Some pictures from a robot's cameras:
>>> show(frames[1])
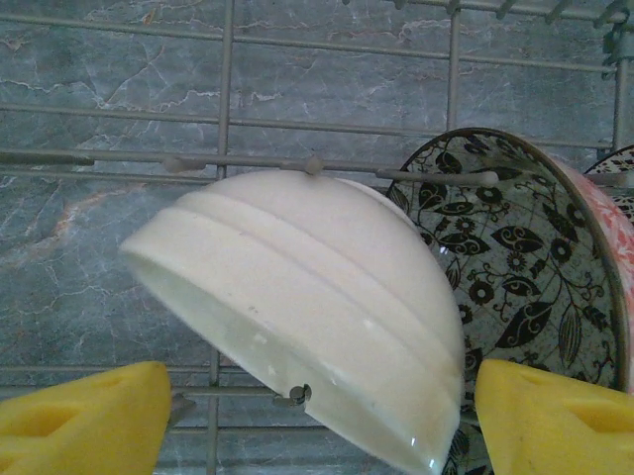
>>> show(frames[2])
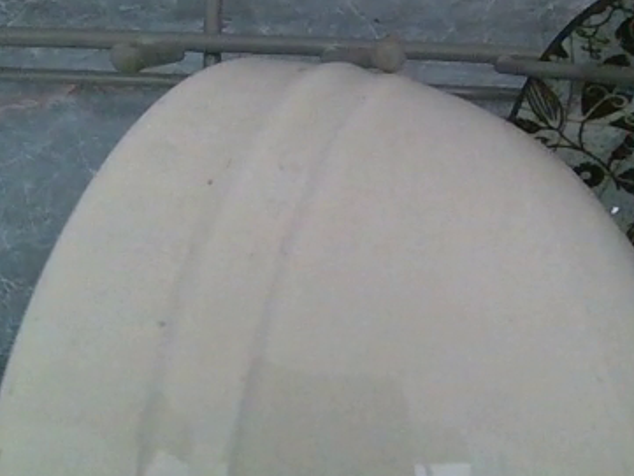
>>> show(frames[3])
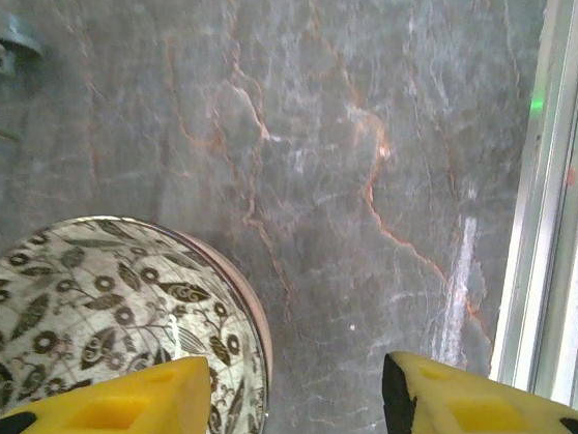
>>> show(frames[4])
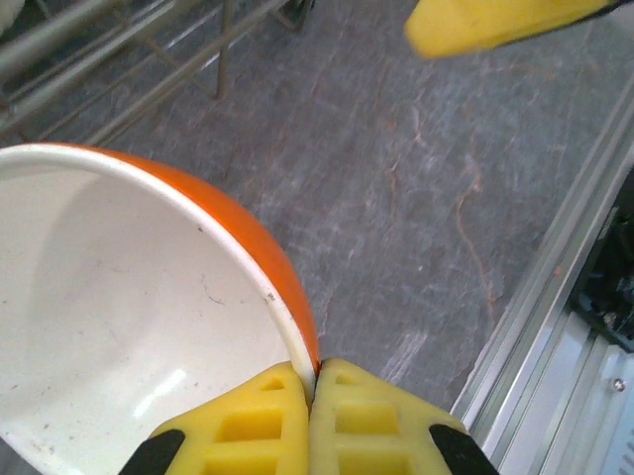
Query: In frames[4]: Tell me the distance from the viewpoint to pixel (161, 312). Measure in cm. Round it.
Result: roughly 14 centimeters
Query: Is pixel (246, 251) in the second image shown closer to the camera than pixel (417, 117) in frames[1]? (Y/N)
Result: Y
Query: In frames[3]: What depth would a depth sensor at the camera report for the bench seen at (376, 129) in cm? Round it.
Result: roughly 23 centimeters
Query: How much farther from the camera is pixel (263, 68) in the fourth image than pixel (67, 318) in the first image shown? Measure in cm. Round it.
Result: 11 centimeters
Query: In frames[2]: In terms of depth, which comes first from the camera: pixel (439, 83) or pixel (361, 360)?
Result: pixel (361, 360)
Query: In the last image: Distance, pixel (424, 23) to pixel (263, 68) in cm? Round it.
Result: roughly 20 centimeters
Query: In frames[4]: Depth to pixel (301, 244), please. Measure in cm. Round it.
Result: roughly 28 centimeters
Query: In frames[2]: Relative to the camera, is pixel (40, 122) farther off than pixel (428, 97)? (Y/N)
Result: Y
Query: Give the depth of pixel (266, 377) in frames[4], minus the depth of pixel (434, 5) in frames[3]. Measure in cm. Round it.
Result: -15 centimeters
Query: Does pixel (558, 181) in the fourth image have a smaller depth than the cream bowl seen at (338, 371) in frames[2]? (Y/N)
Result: N
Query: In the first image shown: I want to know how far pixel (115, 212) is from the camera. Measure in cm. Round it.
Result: roughly 21 centimeters
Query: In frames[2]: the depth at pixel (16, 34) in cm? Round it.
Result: roughly 21 centimeters
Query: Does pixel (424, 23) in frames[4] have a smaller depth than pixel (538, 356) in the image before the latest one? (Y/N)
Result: Y
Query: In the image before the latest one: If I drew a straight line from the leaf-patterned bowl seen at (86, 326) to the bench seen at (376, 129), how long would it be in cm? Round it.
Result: roughly 18 centimeters
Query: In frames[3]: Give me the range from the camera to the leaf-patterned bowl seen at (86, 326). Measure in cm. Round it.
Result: roughly 18 centimeters
